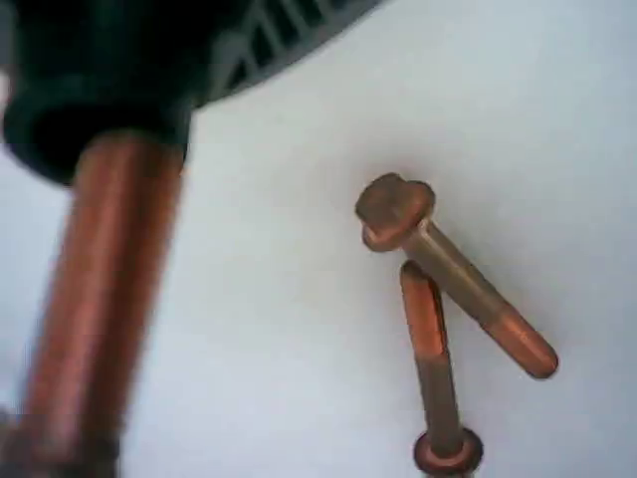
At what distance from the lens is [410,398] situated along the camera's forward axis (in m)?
0.19

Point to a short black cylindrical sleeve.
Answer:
(95, 111)
